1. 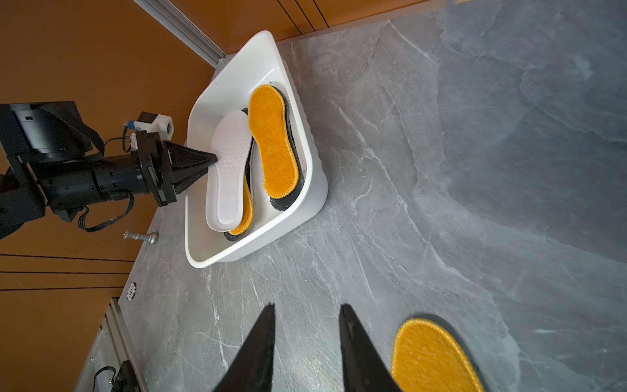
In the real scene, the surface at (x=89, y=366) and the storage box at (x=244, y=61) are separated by 0.823 m, point to point.
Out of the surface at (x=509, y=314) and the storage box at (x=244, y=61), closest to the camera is the surface at (x=509, y=314).
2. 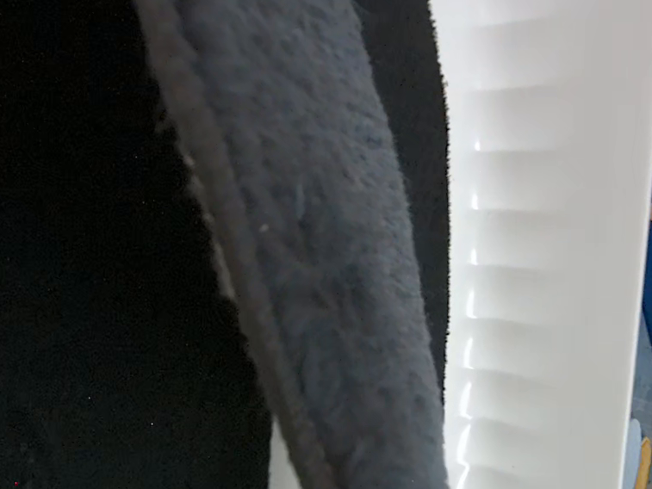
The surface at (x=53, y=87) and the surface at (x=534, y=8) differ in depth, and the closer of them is the surface at (x=53, y=87).
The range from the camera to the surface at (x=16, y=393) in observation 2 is 0.109 m.
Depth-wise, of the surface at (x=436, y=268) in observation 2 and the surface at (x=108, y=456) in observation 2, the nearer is the surface at (x=108, y=456) in observation 2.
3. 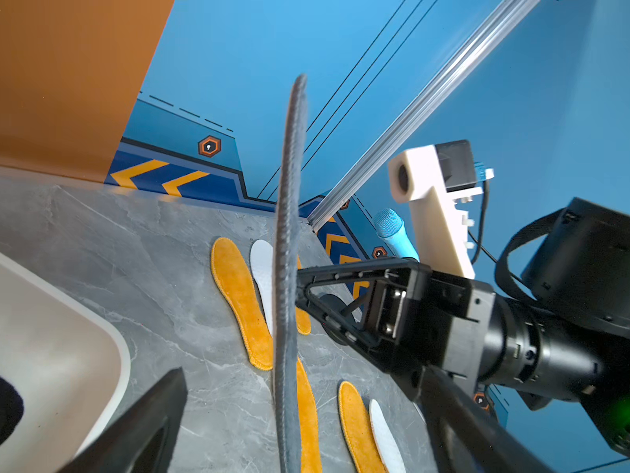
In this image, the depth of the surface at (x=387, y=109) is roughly 0.676 m.
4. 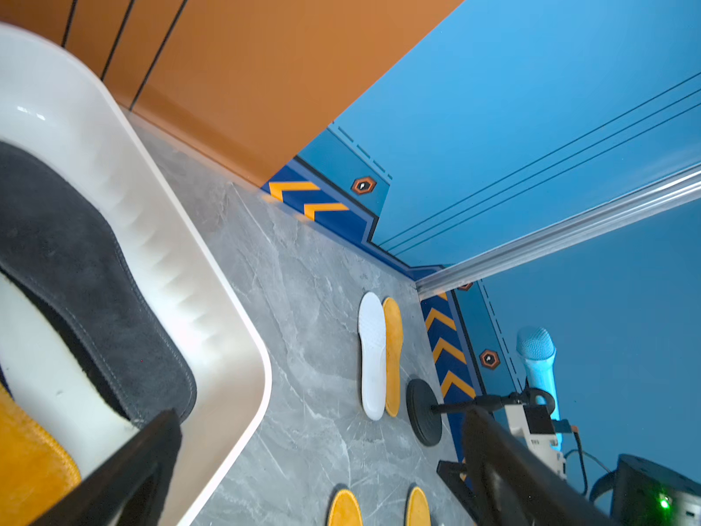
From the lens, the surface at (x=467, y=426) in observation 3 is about 0.078 m away.
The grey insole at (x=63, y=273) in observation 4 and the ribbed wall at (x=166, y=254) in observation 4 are 0.080 m apart.
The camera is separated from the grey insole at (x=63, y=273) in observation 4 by 0.207 m.
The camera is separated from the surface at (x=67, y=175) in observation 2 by 0.112 m.
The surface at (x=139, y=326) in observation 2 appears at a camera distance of 0.123 m.
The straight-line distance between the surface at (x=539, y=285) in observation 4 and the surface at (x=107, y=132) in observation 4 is 0.848 m.
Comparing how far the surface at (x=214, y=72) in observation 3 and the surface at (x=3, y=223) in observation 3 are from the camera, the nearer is the surface at (x=3, y=223) in observation 3.
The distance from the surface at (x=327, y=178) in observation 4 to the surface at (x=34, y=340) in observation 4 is 0.406 m.
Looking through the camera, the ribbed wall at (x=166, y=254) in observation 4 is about 0.275 m away.
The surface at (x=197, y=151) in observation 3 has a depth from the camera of 0.481 m.
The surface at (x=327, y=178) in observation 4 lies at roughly 0.500 m from the camera.
